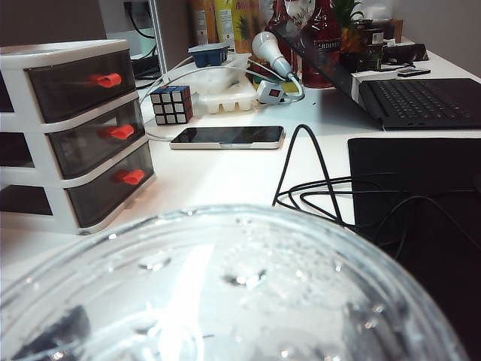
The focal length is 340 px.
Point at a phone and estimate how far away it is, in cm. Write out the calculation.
Location: (267, 137)
Edges: (176, 137), (284, 137)
Size in pixels = 284 - 176 = 108 px
True size ~ 16.6 cm
Depth = focal length * true size / size in pixels = 340 * 16.6 / 108 = 52.3 cm
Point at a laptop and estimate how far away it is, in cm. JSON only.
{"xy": [406, 103], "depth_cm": 57.5}
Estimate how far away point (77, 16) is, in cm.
50.2
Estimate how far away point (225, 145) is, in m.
0.49
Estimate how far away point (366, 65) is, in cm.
84.2
